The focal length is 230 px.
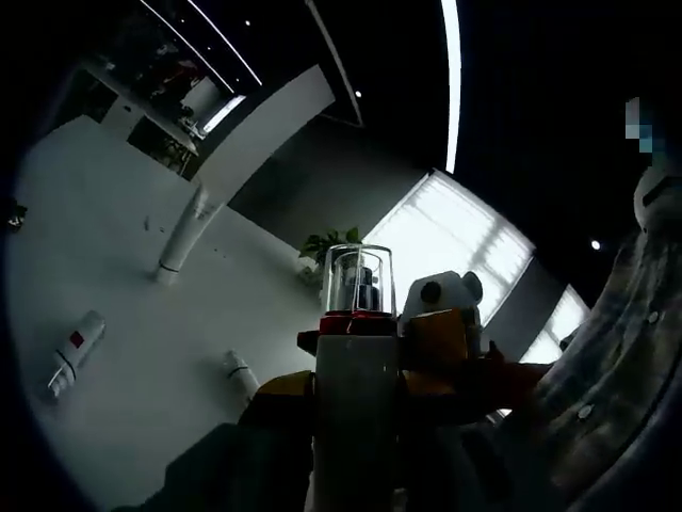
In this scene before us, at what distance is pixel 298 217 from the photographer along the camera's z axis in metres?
2.943

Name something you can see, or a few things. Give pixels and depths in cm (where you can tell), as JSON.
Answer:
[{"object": "tube", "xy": [74, 350]}, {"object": "white table", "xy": [128, 267]}, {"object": "bottle", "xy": [356, 405], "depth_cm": 8.4}]

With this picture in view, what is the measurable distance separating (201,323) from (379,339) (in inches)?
13.40

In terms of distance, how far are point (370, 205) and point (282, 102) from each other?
173.6 centimetres

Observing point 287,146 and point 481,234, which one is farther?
point 287,146

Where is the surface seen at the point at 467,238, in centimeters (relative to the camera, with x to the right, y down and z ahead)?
(139.1, -37.7, 242.1)

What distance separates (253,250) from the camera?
2.821 feet

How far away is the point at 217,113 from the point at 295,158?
133.65 inches

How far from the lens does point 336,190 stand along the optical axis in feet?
9.528

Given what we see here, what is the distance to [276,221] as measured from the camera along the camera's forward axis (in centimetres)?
300.5

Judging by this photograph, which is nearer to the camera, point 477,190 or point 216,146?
point 216,146

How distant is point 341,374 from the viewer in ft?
0.296

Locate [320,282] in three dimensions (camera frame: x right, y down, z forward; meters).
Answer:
(-0.149, 0.059, 1.092)

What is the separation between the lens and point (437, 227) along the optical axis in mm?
2536

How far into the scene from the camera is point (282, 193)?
307.9 cm

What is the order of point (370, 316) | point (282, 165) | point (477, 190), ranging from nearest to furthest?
point (370, 316) < point (477, 190) < point (282, 165)

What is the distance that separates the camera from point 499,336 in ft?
6.715

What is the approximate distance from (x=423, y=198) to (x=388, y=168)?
0.659 meters
